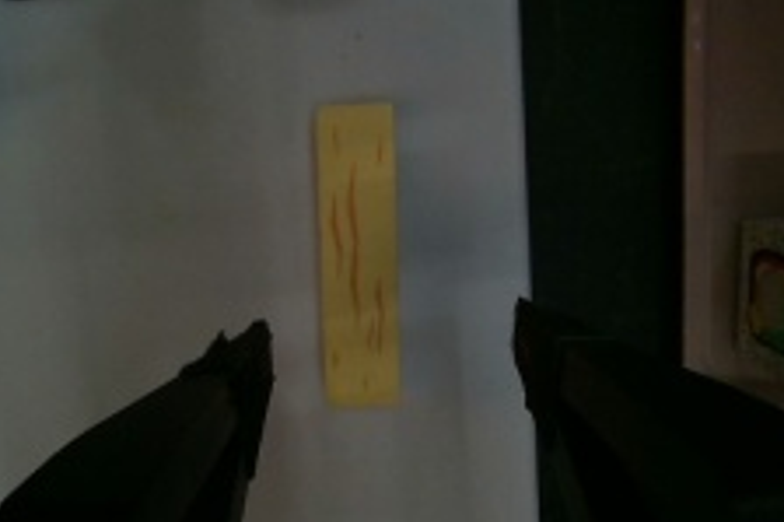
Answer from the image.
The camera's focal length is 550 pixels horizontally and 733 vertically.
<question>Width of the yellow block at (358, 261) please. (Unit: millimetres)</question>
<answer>28 millimetres.</answer>
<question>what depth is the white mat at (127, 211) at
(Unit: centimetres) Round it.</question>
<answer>20 centimetres.</answer>
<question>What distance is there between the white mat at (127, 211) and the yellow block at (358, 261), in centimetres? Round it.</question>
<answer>9 centimetres.</answer>
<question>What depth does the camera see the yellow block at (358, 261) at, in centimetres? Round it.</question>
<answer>20 centimetres.</answer>
